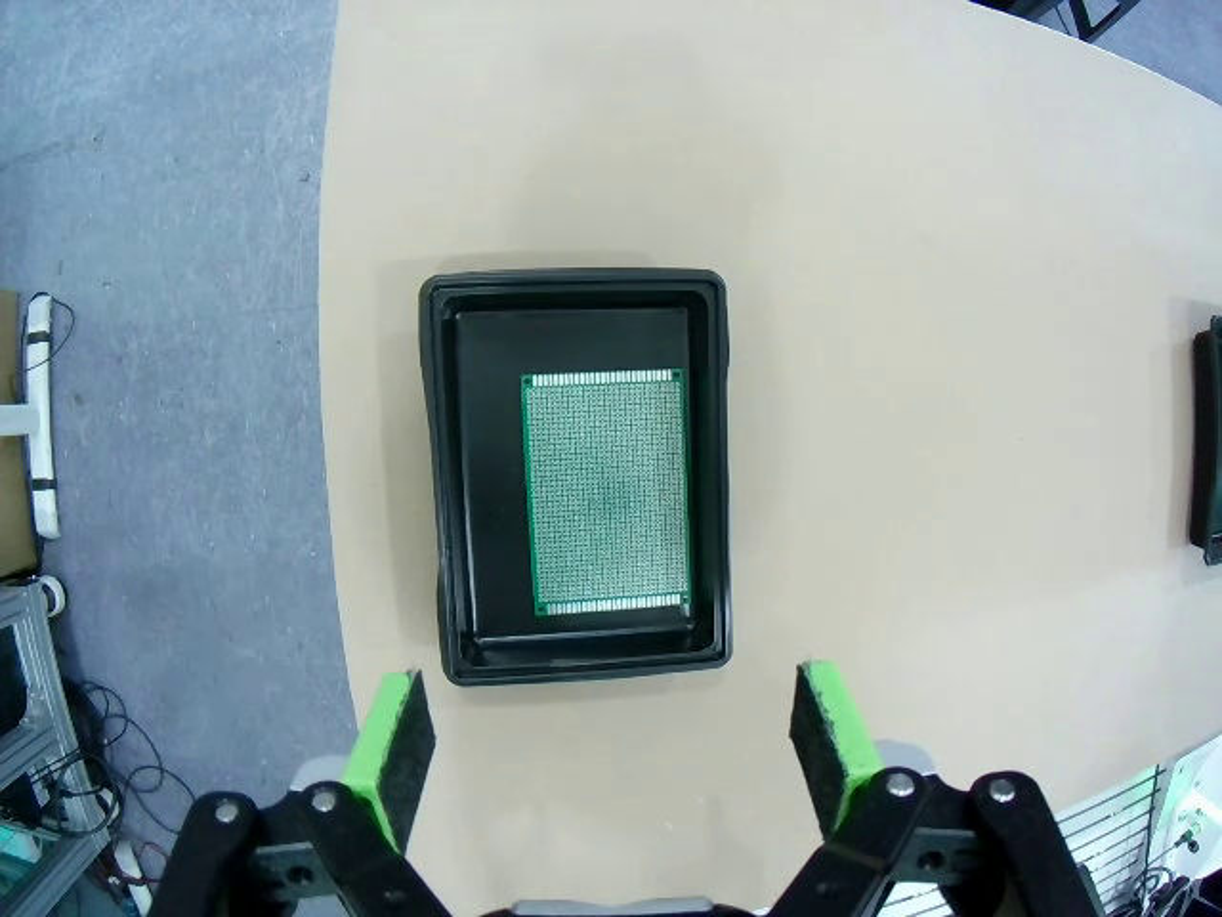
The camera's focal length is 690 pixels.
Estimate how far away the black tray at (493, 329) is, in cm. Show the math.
Real size ≈ 19.0 cm
Edges: (570, 271), (589, 677)
Apparent size = √((589 - 570)² + (677 - 271)²) = 406 px
Depth = focal length · real size / apparent size = 690 · 19.0 / 406 = 32.3 cm
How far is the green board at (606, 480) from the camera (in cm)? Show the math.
Real size ≈ 11.8 cm
Edges: (602, 373), (613, 610)
Apparent size = √((613 - 602)² + (610 - 373)²) = 237 px
Depth = focal length · real size / apparent size = 690 · 11.8 / 237 = 34.4 cm
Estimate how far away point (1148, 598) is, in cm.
40.3
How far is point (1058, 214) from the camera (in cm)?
36.5
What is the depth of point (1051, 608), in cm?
38.8
